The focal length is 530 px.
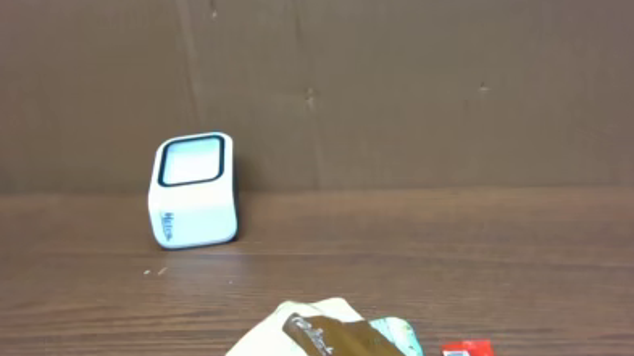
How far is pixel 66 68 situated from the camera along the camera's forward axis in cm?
69.3

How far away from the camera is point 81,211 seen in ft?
2.25

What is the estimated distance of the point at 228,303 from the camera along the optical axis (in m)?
0.45

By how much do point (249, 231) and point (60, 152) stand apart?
0.36 metres

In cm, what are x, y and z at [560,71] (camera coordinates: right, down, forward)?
(24.8, -10.8, 54.8)

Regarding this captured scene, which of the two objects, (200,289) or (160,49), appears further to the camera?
(160,49)

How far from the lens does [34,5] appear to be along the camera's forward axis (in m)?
0.67

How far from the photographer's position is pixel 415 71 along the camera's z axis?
1.909 ft

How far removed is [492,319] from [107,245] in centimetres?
41.8

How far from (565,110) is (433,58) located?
0.15 metres

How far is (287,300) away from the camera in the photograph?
0.45 meters

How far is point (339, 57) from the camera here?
23.45 inches

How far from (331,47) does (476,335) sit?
0.35 metres

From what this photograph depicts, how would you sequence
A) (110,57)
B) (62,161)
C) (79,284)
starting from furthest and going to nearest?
(62,161)
(110,57)
(79,284)

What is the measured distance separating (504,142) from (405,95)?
0.394 feet

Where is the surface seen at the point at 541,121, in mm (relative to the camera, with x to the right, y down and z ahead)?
(239, -60, 571)

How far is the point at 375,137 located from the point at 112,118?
357 mm

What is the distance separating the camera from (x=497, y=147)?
0.59 meters

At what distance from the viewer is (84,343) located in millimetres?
417

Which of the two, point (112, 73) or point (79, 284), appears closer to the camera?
point (79, 284)

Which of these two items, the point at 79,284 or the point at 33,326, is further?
the point at 79,284

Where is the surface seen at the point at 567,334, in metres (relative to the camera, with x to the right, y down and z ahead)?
(0.177, 0.111, 0.370)

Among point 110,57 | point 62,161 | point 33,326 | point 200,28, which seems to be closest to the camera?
point 33,326
